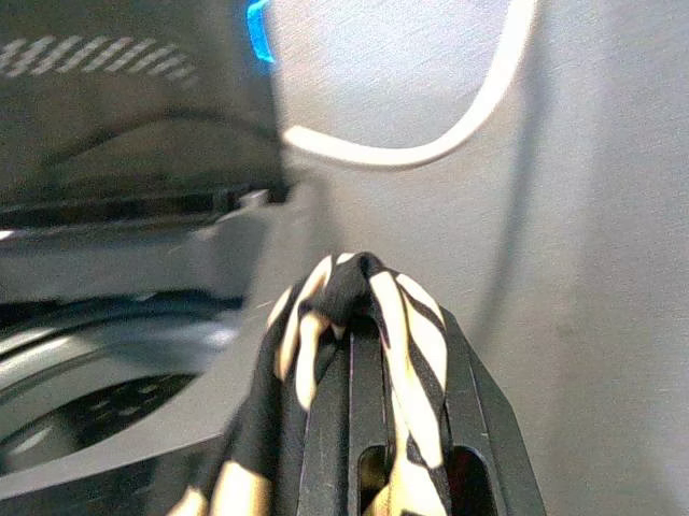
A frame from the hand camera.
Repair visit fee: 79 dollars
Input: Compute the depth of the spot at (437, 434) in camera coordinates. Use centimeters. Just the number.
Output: 6.7
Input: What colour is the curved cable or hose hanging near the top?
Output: White
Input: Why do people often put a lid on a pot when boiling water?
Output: A lid keeps the heat in, so the water boils faster.
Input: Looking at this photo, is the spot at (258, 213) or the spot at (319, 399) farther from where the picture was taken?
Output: spot at (258, 213)
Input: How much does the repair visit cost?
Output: The repair visit costs 79 dollars.
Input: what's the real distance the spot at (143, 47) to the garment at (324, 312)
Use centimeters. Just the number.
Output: 42.8
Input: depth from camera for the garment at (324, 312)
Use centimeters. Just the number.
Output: 8.2
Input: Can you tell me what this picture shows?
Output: A black gripper holds a dark cloth with pale stripes beside an open top-loading washing machine, with a white cable or hose hanging against a grey wall.
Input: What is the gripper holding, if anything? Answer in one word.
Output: Cloth
